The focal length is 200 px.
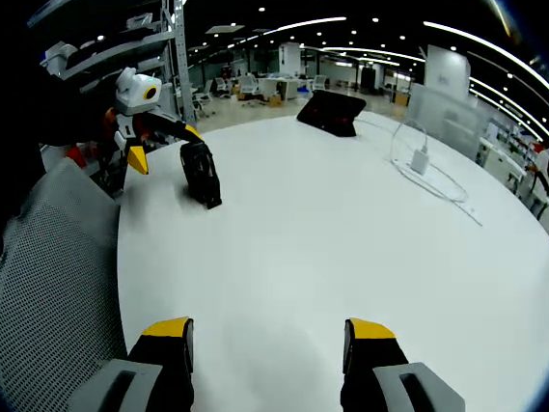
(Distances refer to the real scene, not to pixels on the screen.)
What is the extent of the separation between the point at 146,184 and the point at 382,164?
500 mm

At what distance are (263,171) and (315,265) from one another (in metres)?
0.211

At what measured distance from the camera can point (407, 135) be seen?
0.598 meters

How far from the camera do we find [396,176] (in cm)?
36.1

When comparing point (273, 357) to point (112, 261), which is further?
point (112, 261)

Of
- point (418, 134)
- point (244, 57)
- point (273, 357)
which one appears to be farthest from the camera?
point (244, 57)

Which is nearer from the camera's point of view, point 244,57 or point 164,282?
point 164,282

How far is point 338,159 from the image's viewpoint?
40.2 cm

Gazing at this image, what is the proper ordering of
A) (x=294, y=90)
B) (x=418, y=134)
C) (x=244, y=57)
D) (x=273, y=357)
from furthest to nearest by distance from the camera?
(x=244, y=57) > (x=294, y=90) > (x=418, y=134) > (x=273, y=357)

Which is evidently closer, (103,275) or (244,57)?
(103,275)

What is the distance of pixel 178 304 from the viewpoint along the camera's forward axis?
0.172 metres

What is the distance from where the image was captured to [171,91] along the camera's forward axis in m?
1.090

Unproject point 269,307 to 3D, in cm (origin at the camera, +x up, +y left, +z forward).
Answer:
(-9.4, 0.4, 17.4)

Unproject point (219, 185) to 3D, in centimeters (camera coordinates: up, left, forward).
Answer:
(3.2, 8.5, 30.9)

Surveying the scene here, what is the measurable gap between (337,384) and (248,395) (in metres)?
0.073

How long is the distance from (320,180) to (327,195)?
0.041m

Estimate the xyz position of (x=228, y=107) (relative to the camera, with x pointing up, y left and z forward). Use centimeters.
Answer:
(218.9, 99.8, 406.7)

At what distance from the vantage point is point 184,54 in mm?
800

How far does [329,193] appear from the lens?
311mm

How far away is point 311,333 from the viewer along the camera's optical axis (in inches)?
6.01

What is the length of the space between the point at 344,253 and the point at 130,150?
1.090 feet

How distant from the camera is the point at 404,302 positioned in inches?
6.53

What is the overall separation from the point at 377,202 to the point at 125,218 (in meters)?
0.413
